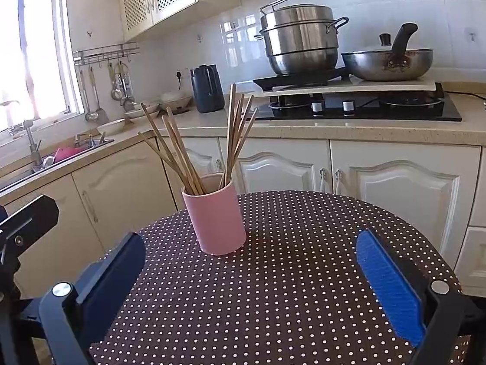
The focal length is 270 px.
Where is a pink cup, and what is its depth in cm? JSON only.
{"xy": [214, 214], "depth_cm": 38.4}
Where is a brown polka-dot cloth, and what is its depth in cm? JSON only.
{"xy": [270, 346], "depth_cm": 23.5}
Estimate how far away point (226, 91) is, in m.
1.618
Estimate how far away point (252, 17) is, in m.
1.315
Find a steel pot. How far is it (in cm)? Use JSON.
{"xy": [385, 64], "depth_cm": 66.2}
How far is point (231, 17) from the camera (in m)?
1.386
